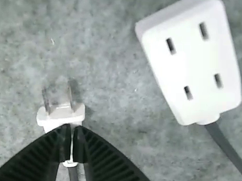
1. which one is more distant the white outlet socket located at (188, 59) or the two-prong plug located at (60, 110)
The two-prong plug
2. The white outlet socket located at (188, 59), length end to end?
~1.9 in
